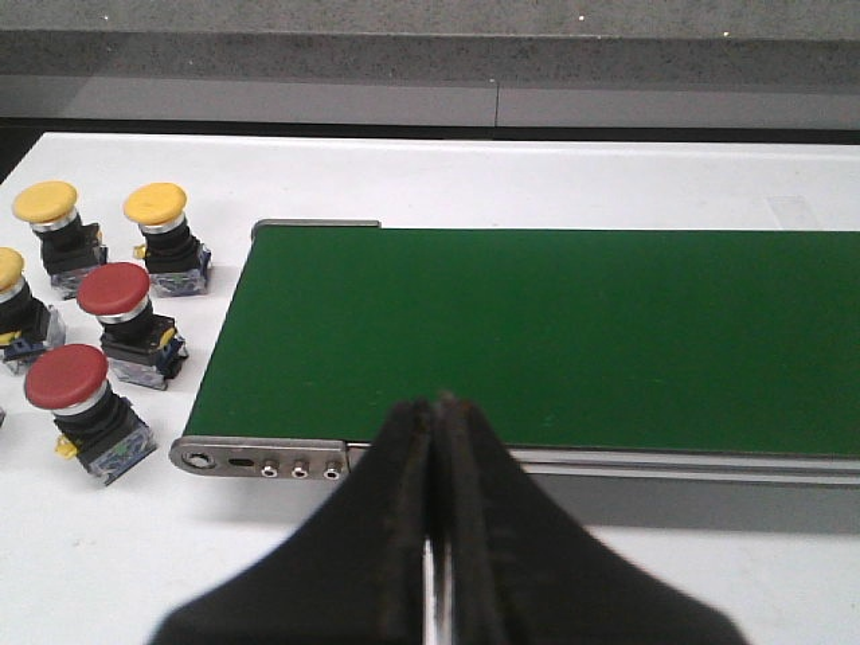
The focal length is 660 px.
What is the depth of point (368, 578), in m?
0.06
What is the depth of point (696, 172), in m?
0.55
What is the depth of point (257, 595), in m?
0.06
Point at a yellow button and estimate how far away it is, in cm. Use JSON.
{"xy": [153, 204], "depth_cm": 41.2}
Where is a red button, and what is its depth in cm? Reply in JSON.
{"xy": [70, 372], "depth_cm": 32.0}
